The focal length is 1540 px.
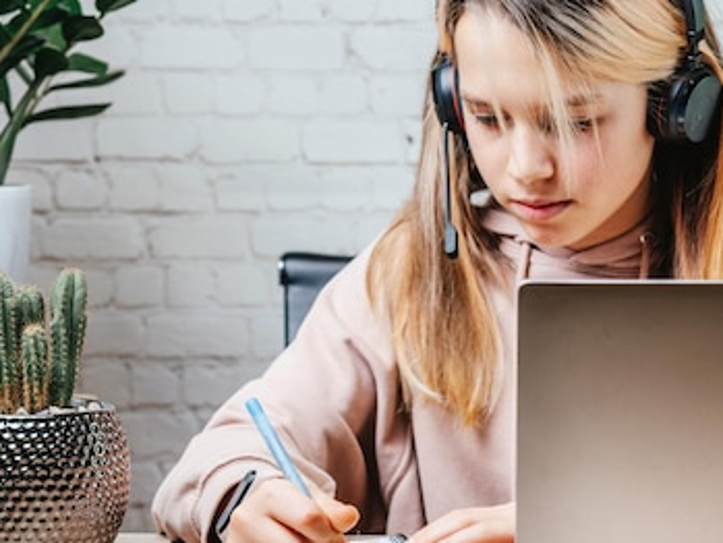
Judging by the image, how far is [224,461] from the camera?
1.25m

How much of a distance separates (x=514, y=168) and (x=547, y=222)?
88mm

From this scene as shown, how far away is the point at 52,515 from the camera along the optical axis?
1.14 m

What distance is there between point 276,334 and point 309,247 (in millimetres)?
152

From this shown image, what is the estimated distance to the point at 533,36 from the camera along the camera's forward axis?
1.30 metres

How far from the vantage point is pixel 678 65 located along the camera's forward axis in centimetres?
134

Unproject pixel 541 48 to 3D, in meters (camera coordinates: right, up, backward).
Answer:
(0.15, 0.19, -1.30)

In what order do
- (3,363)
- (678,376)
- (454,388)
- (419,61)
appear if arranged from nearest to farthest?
(678,376) → (3,363) → (454,388) → (419,61)

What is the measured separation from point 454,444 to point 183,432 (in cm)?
107

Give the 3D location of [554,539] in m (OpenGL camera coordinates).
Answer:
(0.11, -0.15, -0.86)

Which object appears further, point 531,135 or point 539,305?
point 531,135

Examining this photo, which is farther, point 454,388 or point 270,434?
point 454,388

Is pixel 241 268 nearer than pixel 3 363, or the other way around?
pixel 3 363

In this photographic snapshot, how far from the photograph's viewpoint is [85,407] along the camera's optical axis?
1.17 metres

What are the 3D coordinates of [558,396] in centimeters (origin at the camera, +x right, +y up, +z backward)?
(11, -7, -85)

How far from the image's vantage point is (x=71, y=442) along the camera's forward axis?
3.74 ft

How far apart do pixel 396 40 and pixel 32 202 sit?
0.62 m

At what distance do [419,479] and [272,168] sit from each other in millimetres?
1023

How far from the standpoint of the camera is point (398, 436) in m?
1.56

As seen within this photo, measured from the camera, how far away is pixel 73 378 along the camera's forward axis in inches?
46.3

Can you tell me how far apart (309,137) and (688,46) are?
1.21 m

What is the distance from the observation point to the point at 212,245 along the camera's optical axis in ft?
8.19

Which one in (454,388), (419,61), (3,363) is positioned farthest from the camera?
(419,61)
